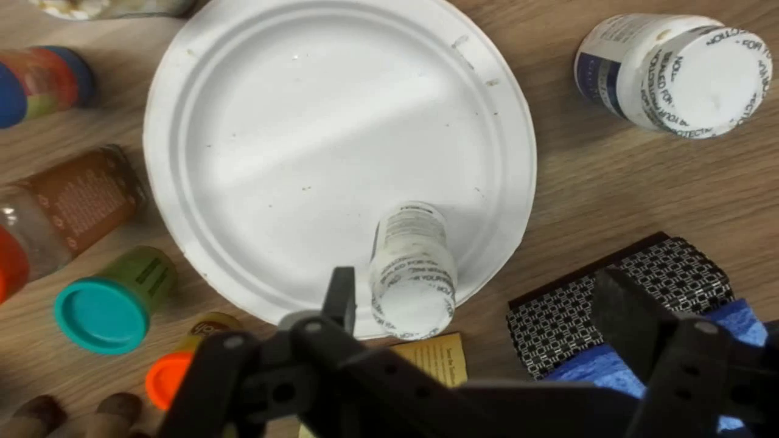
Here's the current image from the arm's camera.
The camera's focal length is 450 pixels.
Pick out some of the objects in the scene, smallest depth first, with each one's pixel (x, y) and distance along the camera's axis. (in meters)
- white pill bottle: [687, 76]; 0.162 m
- orange cap bottle: [14, 266]; 0.189 m
- white pill bottle: [413, 274]; 0.201 m
- spice jar: [48, 218]; 0.207 m
- spice jar: [37, 81]; 0.210 m
- blue cloth: [600, 365]; 0.234 m
- teal lid container: [109, 311]; 0.258 m
- white paper plate: [279, 135]; 0.260 m
- blue lid container: [101, 316]; 0.261 m
- black patterned pouch: [548, 325]; 0.266 m
- orange cap bottle: [163, 380]; 0.278 m
- yellow paper packet: [442, 358]; 0.301 m

